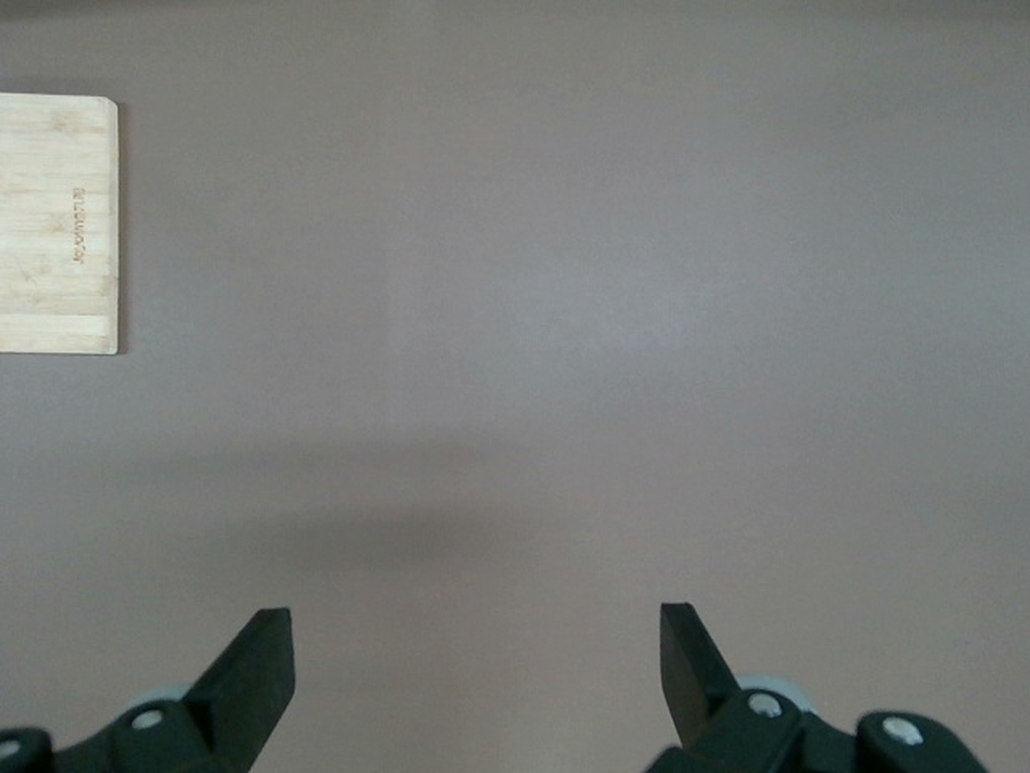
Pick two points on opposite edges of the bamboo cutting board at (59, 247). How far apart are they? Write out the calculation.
Real size ≈ 23.6 cm
Endpoints: (59, 97), (59, 351)
Size in the image = 351 - 97 = 254 px
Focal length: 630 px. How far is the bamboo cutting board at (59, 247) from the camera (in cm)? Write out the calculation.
Depth = focal length · real size / size in the image = 630 · 23.6 / 254 = 58.5 cm
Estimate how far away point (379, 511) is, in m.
0.607
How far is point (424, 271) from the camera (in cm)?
59.7
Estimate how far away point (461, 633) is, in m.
0.613
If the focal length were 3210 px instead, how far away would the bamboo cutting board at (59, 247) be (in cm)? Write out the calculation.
Depth = focal length · real size / size in the image = 3210 · 23.6 / 254 = 298.3 cm
